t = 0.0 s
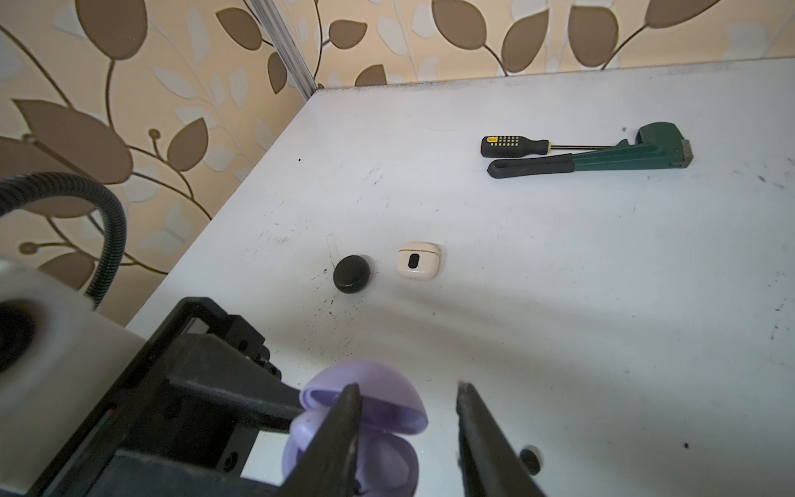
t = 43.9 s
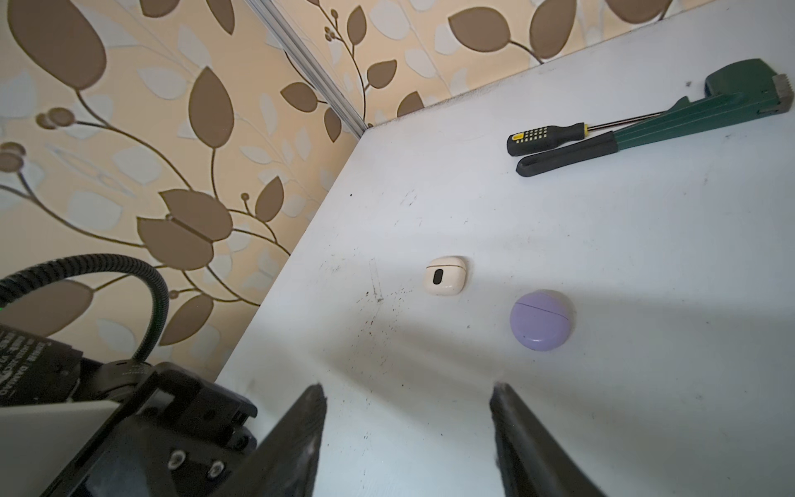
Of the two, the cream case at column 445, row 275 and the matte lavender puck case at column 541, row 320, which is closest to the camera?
The matte lavender puck case.
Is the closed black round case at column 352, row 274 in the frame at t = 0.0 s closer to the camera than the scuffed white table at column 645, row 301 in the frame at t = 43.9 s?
No.
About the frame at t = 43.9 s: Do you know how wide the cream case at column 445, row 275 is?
5.2 centimetres.
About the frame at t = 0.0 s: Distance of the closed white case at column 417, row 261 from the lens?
33.5 centimetres.
